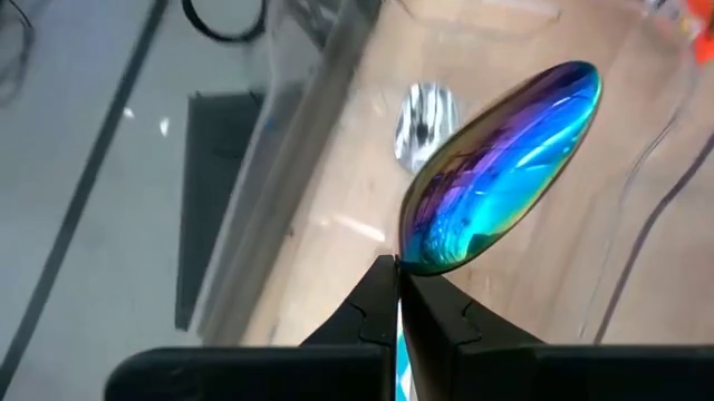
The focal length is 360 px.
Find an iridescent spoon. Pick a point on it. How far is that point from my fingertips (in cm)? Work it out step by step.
Where the fingertips would meet: pixel (393, 267), depth ≈ 11.0 cm
Iridescent spoon: pixel (495, 168), depth ≈ 7.9 cm
Ahead = object depth - fingertip depth = 7.9 - 11.0 = -3.1 cm
Right of the fingertips ≈ 2.0 cm
Down from the fingertips ≈ -2.7 cm
Total distance = √(ahead² + right² + down²) = √((-3.1)² + 2.0² + (-2.7)²) = 4.6 cm
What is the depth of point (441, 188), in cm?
8.3
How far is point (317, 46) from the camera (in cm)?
24.9
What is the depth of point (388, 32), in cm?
25.5
